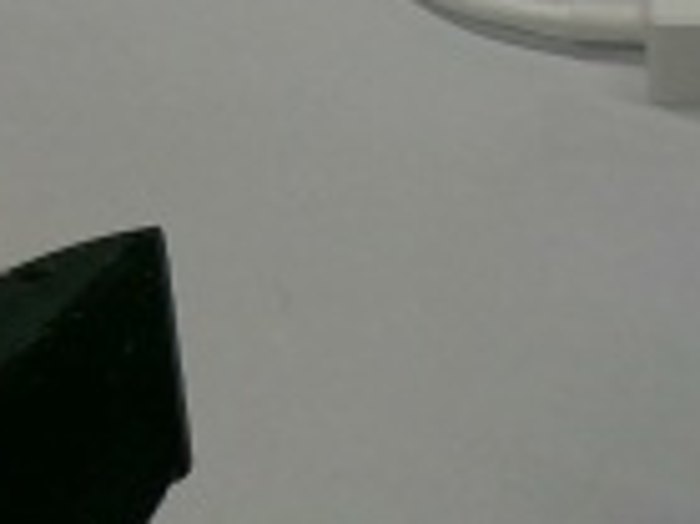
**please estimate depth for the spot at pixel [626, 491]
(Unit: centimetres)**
Approximately 18 centimetres.

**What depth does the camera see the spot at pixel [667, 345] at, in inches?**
8 inches from the camera.

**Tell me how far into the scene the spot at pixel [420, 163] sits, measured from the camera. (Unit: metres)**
Estimated at 0.25 metres.

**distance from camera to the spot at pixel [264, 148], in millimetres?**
That's 269 millimetres.

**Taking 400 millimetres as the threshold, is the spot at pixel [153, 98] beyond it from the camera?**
no

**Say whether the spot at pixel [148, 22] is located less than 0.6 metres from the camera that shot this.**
yes

